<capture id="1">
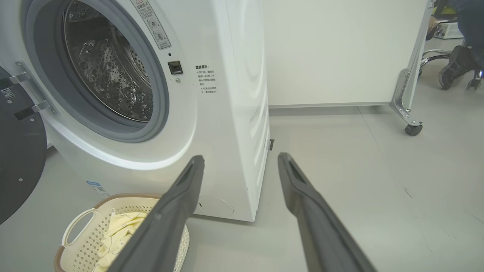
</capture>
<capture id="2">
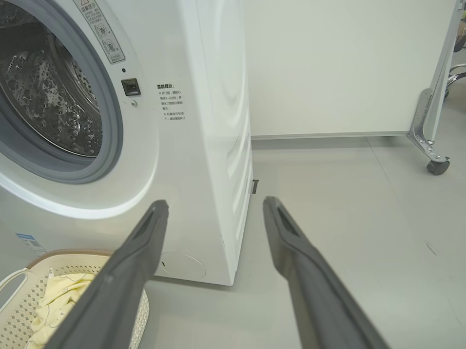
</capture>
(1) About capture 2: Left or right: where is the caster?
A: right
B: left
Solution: A
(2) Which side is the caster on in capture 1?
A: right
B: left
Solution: A
